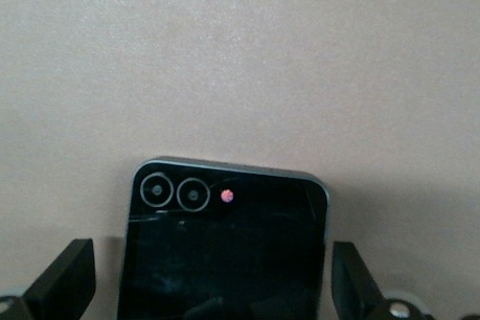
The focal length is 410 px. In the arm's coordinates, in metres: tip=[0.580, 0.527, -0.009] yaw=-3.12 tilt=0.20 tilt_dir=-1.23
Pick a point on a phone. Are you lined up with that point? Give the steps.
Phone: at (222, 275)
Spot straight below the gripper: (217, 251)
Error right in the image ≈ 0.004 m
Error up in the image ≈ -0.004 m
Image right, in the arm's axes = (cos(yaw), sin(yaw)) = (cos(-3.12), sin(-3.12)) = (-1.000, -0.022)
Image up, in the arm's axes = (-sin(yaw), cos(yaw)) = (0.022, -1.000)
Move = error right × image right + error up × image up = 0.004 × (-1.000, -0.022) + (-0.004) × (0.022, -1.000) = (-0.004, 0.004) m
New position = tip + move = (0.580, 0.527) + (-0.004, 0.004) = (0.576, 0.531) m
Distance to move = √((-0.004)² + 0.004²) = 0.006 m
Lined up (within 0.02 m)? 0.006 < 0.02, so yes
